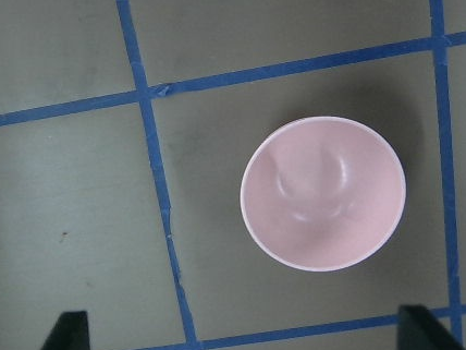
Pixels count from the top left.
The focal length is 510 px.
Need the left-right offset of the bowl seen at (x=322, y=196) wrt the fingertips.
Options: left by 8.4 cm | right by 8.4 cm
right by 8.4 cm
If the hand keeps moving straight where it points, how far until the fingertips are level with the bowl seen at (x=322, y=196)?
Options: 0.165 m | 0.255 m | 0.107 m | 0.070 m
0.255 m
